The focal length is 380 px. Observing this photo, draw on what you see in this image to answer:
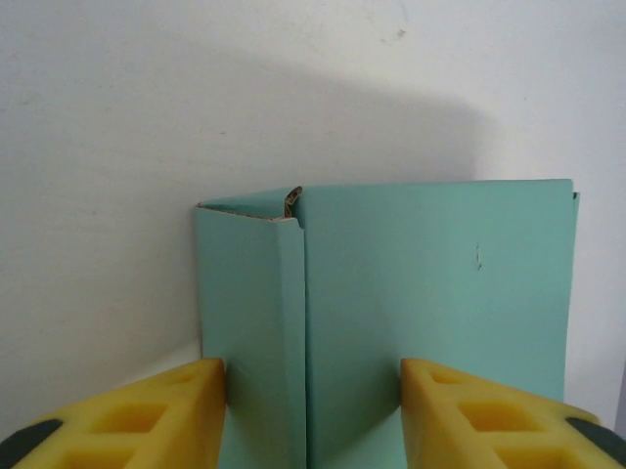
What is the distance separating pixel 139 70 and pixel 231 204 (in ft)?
0.127

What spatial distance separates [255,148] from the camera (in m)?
0.114

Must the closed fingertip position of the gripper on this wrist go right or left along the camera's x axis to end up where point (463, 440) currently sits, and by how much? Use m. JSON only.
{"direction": "right", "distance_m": 0.022}

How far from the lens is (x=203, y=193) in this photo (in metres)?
0.105

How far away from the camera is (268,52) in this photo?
0.113 metres

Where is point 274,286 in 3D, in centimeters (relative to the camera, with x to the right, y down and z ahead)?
(-0.7, 1.0, 7.5)

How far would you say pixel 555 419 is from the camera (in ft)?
0.207

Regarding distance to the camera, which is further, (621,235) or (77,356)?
(621,235)

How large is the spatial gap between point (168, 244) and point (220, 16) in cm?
6.3

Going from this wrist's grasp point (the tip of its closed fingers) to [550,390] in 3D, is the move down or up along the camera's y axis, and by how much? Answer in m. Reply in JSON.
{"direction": "down", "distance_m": 0.027}

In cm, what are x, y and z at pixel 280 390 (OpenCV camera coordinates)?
(-0.6, 3.1, 7.7)

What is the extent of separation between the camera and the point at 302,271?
0.076 meters

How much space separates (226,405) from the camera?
0.313 ft

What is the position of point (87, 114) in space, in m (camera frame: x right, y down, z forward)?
(-0.050, -0.027, 0.086)

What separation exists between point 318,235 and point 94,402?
0.052 m

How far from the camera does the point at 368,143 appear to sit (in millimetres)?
144

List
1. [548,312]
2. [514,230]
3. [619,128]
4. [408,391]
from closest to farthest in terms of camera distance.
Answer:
[408,391] < [514,230] < [548,312] < [619,128]

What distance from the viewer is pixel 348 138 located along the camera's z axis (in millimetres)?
137

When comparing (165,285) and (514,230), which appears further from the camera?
(514,230)

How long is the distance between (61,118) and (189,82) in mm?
32

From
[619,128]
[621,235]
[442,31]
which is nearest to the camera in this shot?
[442,31]

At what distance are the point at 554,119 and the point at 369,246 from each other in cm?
23.9

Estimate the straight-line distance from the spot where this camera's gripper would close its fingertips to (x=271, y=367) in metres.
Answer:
0.019

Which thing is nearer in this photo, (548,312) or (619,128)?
(548,312)

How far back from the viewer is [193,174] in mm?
103

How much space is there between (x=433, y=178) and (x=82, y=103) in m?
0.139

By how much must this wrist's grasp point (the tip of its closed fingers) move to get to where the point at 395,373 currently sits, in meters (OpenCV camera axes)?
(0.019, 0.000, 0.001)
